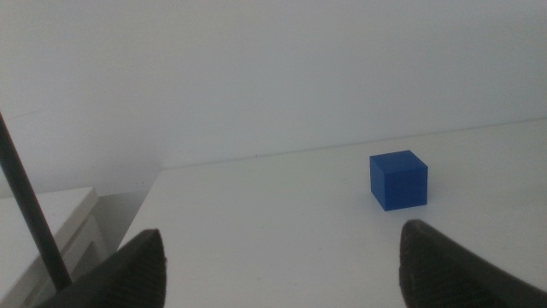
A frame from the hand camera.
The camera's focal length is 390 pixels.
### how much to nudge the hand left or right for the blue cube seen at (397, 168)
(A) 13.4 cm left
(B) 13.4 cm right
B

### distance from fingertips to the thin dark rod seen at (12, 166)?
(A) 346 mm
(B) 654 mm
A

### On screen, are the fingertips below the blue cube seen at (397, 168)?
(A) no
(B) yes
B

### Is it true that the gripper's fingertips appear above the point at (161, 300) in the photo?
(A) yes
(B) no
A

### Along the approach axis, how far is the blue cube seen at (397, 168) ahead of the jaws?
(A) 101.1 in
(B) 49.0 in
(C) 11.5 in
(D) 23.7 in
C

